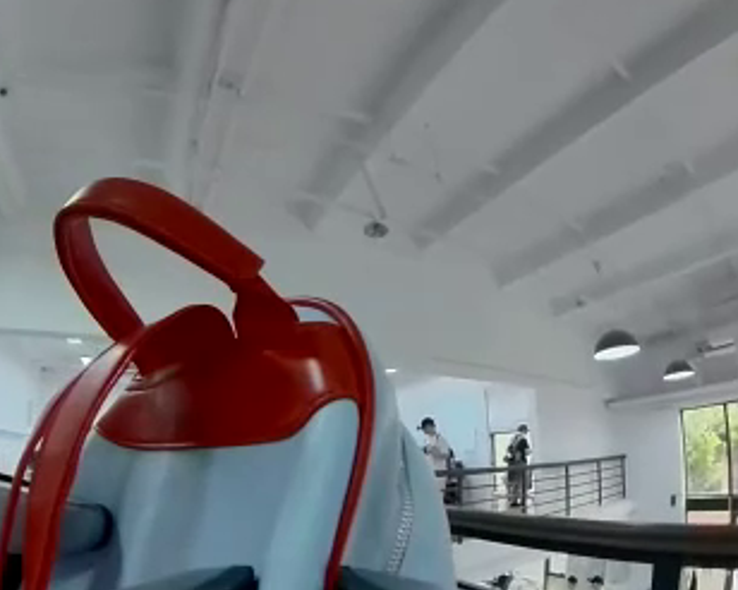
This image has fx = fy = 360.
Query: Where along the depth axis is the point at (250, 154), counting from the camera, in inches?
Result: 126.6 in.
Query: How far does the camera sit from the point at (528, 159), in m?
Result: 3.687 m.
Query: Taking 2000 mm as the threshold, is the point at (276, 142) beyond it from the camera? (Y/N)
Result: Y.
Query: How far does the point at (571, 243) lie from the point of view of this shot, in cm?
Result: 480.1 cm.
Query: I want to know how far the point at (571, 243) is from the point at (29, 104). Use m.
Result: 5.834 m.
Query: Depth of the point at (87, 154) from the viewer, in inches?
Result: 100.1 in.
